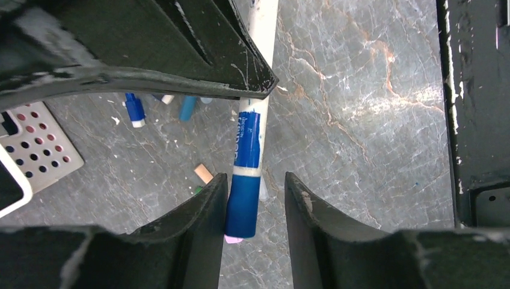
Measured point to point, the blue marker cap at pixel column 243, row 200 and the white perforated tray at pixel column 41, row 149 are 10.8 in apart.
